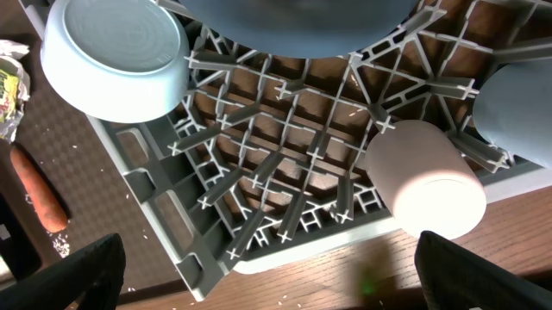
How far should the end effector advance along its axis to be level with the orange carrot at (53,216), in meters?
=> Roughly 0.249 m.
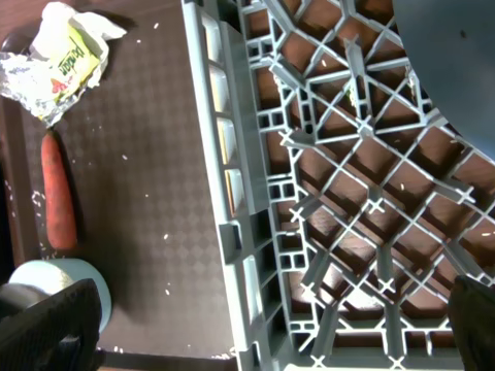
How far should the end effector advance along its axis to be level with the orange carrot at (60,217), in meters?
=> Roughly 0.254 m.
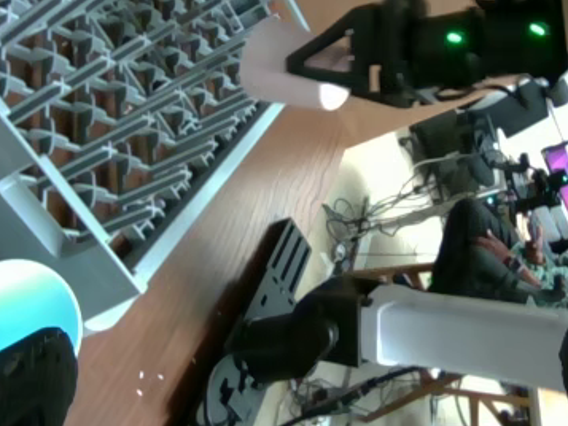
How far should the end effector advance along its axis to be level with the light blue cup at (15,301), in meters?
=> Roughly 0.167 m.
